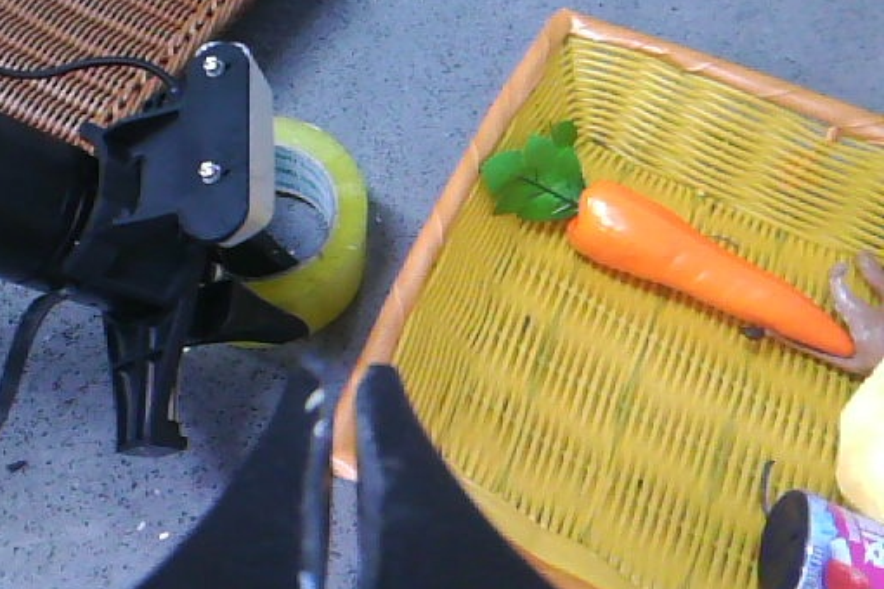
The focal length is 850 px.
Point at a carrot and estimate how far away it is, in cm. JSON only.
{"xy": [624, 231], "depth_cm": 41.5}
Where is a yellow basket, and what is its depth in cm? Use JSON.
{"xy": [604, 413], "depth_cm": 40.3}
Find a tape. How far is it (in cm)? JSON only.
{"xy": [316, 170], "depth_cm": 42.9}
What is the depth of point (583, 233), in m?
0.427
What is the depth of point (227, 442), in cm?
39.9
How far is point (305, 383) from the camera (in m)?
0.109
